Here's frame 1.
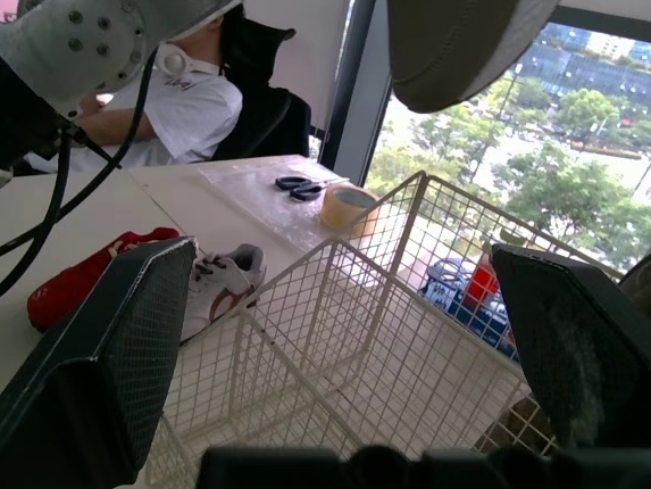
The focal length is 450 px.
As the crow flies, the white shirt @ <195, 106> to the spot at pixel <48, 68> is 797 mm.
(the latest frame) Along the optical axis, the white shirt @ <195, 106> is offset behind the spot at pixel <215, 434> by 592 mm.
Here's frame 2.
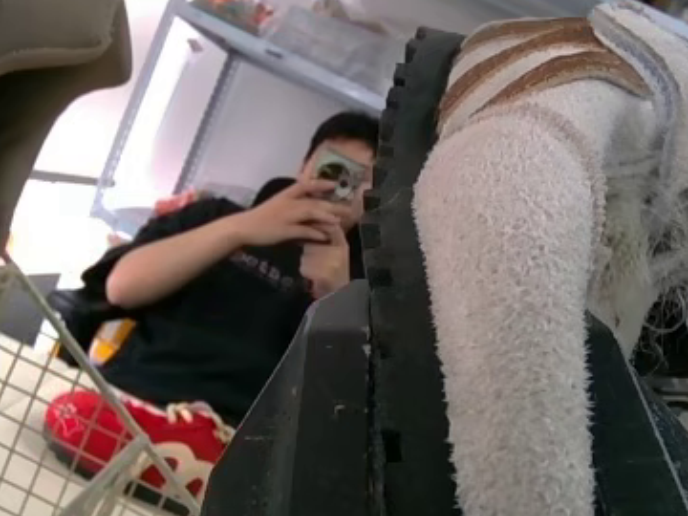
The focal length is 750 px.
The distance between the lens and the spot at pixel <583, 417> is 60 mm.
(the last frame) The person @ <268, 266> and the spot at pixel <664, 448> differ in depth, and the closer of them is the spot at pixel <664, 448>.
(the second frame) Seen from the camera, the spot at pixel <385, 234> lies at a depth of 86 mm.
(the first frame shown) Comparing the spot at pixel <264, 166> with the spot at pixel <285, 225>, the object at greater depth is the spot at pixel <264, 166>.
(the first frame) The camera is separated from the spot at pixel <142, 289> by 71 mm.
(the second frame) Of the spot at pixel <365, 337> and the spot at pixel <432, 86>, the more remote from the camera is the spot at pixel <432, 86>.
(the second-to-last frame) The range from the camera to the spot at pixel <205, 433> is 353 mm.
